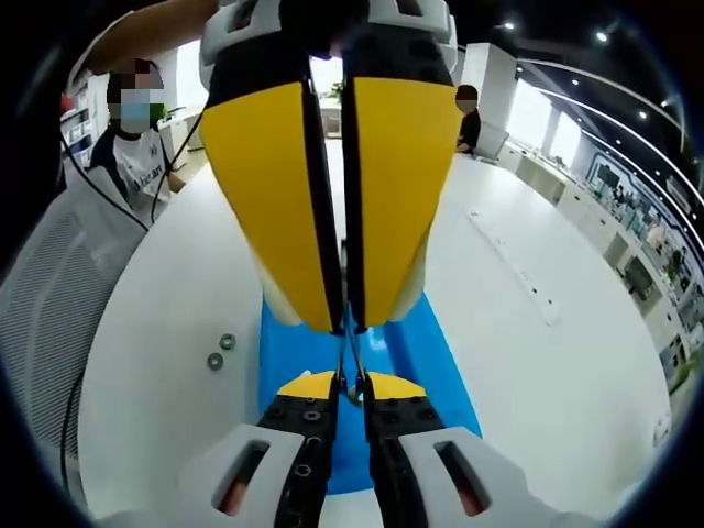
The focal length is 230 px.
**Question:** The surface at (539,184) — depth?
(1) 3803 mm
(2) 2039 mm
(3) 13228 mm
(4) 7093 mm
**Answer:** 2

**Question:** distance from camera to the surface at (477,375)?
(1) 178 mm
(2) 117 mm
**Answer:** 1

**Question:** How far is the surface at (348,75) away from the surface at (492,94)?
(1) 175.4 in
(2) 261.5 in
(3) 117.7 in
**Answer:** 1

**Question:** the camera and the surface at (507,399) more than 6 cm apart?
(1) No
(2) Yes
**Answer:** 2

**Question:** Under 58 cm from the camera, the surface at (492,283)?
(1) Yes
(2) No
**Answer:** 1

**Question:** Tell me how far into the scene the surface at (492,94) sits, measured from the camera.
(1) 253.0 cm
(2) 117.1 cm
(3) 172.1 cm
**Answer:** 1

